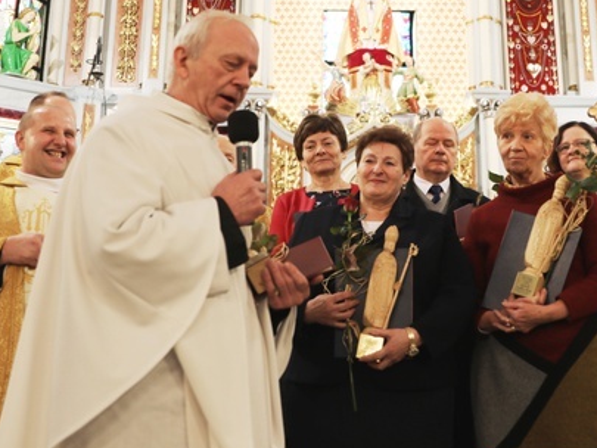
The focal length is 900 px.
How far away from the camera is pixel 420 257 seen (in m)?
2.64

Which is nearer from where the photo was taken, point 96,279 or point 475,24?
point 96,279

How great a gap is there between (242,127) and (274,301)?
408mm

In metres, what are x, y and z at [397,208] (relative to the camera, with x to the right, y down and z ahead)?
(0.30, -0.05, 2.75)

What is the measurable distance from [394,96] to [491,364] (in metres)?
7.33

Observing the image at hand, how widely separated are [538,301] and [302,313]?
681 mm

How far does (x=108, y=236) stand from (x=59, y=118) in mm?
1487

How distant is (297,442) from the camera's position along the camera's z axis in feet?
8.61

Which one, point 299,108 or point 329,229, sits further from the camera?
point 299,108

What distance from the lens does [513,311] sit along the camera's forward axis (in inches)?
99.5

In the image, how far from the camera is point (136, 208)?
1.88m

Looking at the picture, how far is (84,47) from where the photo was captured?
10.3 meters

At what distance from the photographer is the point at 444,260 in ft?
8.78

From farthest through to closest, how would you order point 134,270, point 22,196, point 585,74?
point 585,74 > point 22,196 > point 134,270

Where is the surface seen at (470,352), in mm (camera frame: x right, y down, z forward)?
(530, 395, 2757)

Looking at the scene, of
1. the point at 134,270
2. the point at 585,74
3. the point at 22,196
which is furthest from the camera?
the point at 585,74

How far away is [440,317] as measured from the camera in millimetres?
2535

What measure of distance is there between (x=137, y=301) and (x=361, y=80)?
815cm

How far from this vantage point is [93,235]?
184 centimetres

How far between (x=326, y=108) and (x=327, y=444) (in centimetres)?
743

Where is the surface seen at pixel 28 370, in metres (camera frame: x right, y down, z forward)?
(-0.56, 0.30, 1.95)

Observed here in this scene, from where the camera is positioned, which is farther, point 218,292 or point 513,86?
point 513,86

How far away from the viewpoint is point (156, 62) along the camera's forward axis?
1013 centimetres
